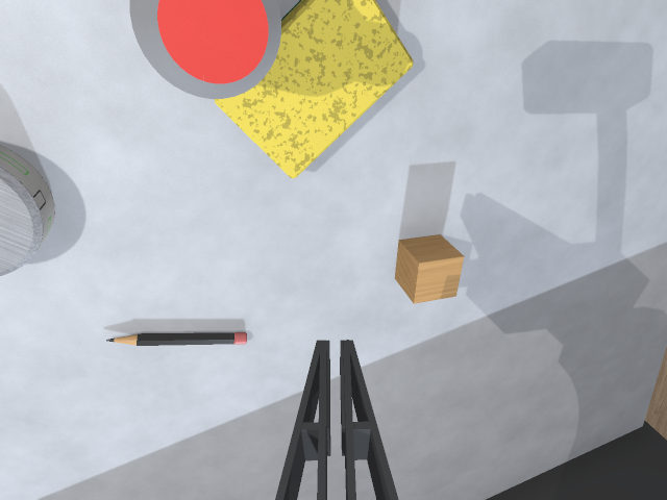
the pencil at pixel (182, 339) → the bottle at pixel (208, 43) length - 28.8cm
measured depth of the spot at (526, 491) - 68.6cm
further back: the sponge at pixel (319, 79) or the block at pixel (428, 268) - the block
true distance the block at pixel (428, 268) to the spot at (526, 491) - 56.4cm
